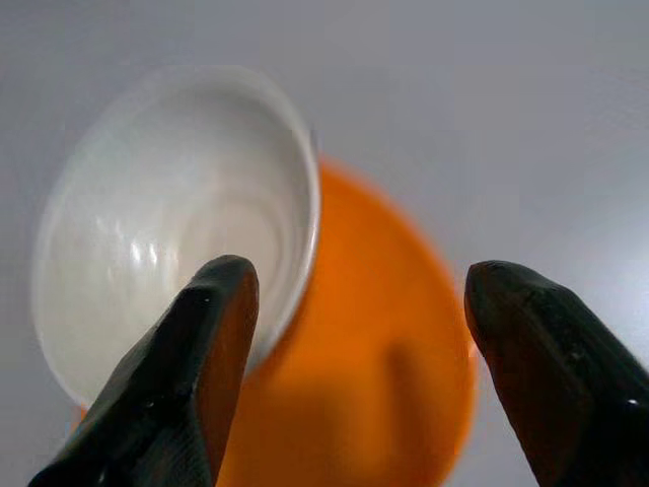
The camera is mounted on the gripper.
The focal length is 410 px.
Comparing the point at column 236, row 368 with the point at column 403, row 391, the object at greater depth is the point at column 403, row 391.
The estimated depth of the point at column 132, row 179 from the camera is 214 millimetres.
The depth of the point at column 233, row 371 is 79 millimetres.
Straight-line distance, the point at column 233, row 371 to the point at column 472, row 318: 59 millimetres.
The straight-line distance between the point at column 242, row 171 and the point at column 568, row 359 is 170 millimetres.
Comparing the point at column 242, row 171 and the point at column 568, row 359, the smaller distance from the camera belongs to the point at column 568, row 359.
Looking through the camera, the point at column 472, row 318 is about 102 millimetres away.
